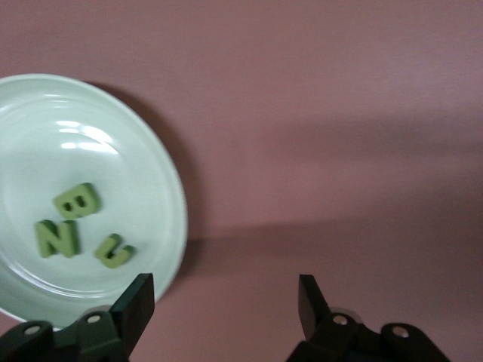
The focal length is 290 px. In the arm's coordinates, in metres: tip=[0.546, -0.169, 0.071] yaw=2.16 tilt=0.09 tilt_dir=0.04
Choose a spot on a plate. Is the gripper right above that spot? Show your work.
Plate: at (69, 135)
Spot straight below the gripper: (236, 243)
Gap right in the image: about -0.128 m
Gap up in the image: about 0.091 m
Image right, in the arm's axes = (cos(yaw), sin(yaw)) = (cos(2.16), sin(2.16)) = (-0.556, 0.831)
Image up, in the arm's axes = (-sin(yaw), cos(yaw)) = (-0.831, -0.556)
Move = gap right * image right + gap up * image up = -0.128 * (-0.556, 0.831) + 0.091 * (-0.831, -0.556) = (-0.004, -0.157) m
New position = tip + move = (0.546, -0.169) + (-0.004, -0.157) = (0.542, -0.326) m
Length of the move = sqrt((-0.004)^2 + (-0.157)^2) = 0.157 m
Lined up (within 0.02 m)? 0.157 >= 0.02, so no
